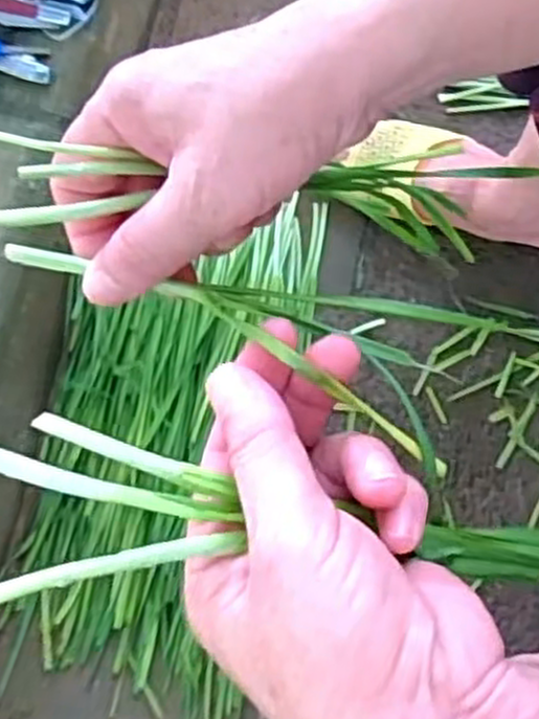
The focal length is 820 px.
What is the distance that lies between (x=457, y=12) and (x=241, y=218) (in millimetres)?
96

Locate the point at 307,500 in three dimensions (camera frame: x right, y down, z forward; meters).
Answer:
(0.011, 0.038, 0.241)

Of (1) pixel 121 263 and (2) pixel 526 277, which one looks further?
(2) pixel 526 277

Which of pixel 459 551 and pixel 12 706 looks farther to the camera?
pixel 12 706

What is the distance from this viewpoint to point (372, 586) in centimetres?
22.6

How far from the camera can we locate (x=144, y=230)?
0.893 ft

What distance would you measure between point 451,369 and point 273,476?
0.52m

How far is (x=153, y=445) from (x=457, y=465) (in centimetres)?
26.2

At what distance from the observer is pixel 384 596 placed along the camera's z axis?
0.739ft

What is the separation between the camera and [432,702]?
0.720ft

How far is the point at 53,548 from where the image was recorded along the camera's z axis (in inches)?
30.61

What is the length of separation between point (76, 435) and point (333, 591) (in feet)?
0.29

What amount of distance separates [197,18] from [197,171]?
64.0 centimetres

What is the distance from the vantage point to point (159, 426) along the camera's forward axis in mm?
740

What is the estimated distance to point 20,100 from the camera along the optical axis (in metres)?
0.69

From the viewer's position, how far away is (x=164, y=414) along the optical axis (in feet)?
2.43

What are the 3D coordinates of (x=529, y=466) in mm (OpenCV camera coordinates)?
(228, 93, 723)

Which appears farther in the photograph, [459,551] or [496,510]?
[496,510]

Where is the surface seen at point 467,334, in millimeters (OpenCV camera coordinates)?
(180, -22, 739)

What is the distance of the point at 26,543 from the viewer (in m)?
0.79

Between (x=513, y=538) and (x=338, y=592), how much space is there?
0.11 metres
